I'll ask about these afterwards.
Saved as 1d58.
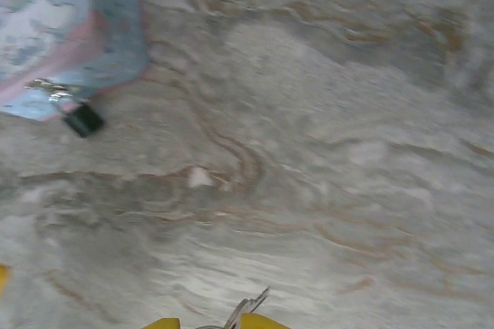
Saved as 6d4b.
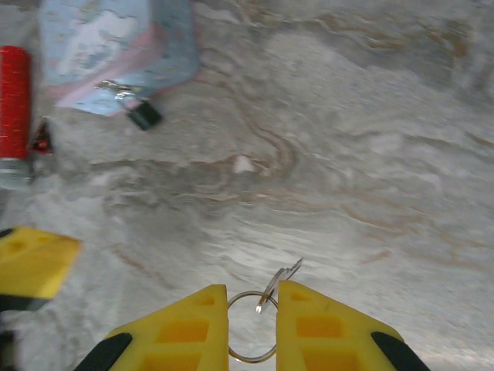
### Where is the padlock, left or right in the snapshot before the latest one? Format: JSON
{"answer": "left"}

